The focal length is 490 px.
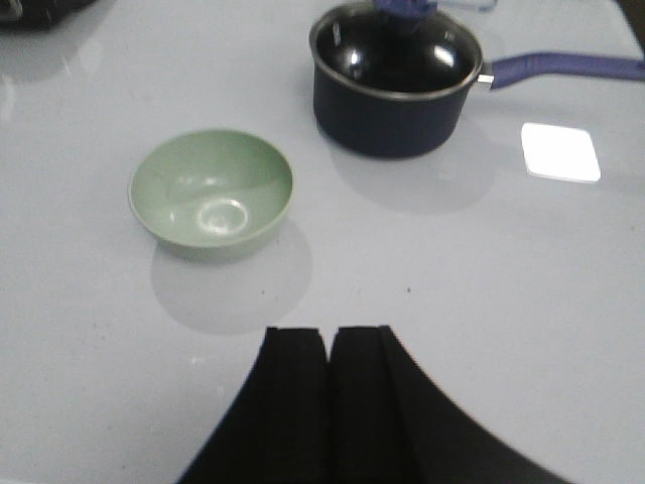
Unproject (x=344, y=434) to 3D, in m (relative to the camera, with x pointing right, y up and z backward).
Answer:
(0.004, -0.033, -0.081)

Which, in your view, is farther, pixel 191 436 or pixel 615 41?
pixel 615 41

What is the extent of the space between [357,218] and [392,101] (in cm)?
11.0

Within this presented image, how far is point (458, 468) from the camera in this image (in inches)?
2.67

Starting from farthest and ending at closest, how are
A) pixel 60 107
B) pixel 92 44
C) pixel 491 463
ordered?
pixel 92 44
pixel 60 107
pixel 491 463

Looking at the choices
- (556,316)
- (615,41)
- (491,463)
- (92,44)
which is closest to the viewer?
(491,463)

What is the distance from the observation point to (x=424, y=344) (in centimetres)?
39.4

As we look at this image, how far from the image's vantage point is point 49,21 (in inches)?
23.73

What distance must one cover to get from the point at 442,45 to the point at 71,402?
1.451ft

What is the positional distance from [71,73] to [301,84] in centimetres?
26.2

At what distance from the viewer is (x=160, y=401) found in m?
0.357

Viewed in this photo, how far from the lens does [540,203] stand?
19.35 inches

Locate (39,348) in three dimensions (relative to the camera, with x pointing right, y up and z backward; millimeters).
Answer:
(-209, -88, -375)

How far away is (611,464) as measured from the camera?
349 mm

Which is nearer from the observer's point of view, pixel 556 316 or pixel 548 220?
pixel 556 316

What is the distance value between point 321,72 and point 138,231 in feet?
0.735

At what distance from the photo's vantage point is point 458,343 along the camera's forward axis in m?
0.397

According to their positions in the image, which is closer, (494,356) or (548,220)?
(494,356)

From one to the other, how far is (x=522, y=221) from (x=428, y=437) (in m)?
0.441

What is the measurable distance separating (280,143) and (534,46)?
1.248ft

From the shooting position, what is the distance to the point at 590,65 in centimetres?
47.1

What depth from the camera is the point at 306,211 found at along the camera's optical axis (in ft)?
1.543

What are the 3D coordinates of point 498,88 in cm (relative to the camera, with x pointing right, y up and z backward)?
(18.0, 14.3, -50.2)
